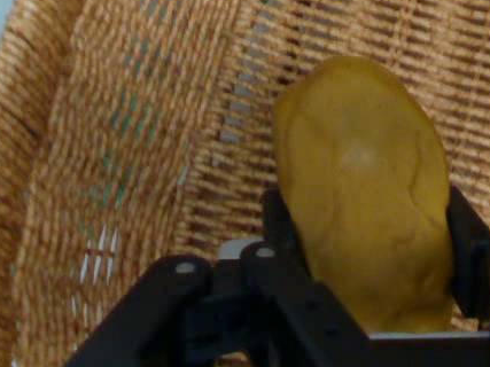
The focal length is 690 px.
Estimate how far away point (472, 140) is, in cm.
23.9
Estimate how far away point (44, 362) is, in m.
0.199
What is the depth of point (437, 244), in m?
0.166
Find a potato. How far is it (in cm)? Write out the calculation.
Location: (365, 188)
Edge pixels: (282, 199), (448, 191)
Size in pixels = √((448 - 282)² + (199 - 191)²) = 166 px
Physical size ≈ 4.2 cm
Distance from the camera = focal length · physical size / size in pixels = 690 · 4.2 / 166 = 17.5 cm
